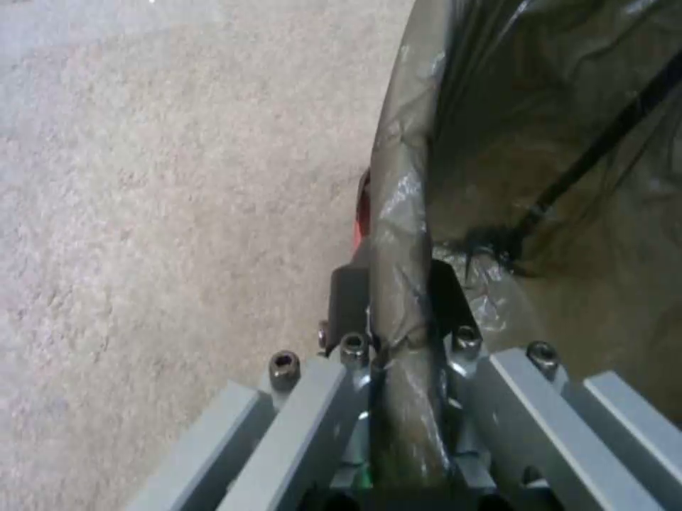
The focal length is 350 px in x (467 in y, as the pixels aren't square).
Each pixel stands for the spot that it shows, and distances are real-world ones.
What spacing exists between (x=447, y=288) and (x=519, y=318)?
0.177 m

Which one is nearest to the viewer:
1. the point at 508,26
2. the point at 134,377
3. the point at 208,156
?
the point at 508,26

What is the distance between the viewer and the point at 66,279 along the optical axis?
255 mm

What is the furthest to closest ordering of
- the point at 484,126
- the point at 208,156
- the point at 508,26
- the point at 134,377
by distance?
the point at 208,156, the point at 134,377, the point at 484,126, the point at 508,26

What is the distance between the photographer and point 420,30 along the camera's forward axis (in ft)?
0.401

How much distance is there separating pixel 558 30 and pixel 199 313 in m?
0.260

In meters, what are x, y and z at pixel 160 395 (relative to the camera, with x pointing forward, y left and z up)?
(0.246, 0.127, -0.073)

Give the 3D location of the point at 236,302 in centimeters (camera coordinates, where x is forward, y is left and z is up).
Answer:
(27.6, 8.1, -2.6)

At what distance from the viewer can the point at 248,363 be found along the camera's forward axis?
0.874 ft

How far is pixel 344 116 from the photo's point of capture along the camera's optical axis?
0.349 m

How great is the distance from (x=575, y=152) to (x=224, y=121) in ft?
0.892

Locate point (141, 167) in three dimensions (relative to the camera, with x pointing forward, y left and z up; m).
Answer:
(0.288, 0.165, 0.057)

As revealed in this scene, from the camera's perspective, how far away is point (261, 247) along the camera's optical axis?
29.3 cm

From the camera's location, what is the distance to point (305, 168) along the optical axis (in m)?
0.324

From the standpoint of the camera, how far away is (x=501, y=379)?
0.273 feet

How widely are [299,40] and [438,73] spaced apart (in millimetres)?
280

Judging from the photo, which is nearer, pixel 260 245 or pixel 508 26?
pixel 508 26

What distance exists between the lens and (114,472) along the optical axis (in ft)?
0.749

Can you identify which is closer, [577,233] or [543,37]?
[543,37]

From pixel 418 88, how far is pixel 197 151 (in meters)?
0.238

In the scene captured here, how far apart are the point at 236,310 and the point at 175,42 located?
203mm

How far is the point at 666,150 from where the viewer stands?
0.610 feet

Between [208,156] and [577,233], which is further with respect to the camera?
[208,156]
